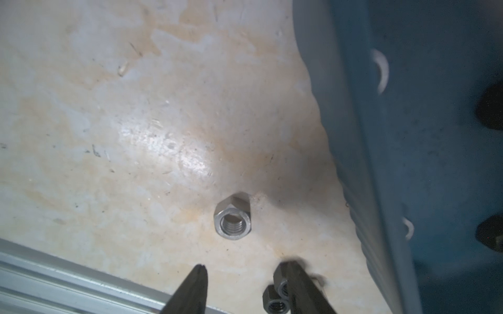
Query: Is the silver nut located at (231, 216) positioned to the left or right of the gripper in this frame?
Result: Left
Query: How far apart sideways are the gripper tips and the black nut located at (280, 273), and in what direction?
Result: 2.5 centimeters to the right
Query: I need the approach-axis distance from the fingertips to the silver nut located at (231, 216).
Result: 3.2 centimeters
Query: How far past the fingertips, in the pointing direction, is the black nut located at (280, 273)?
Result: 2.7 centimeters
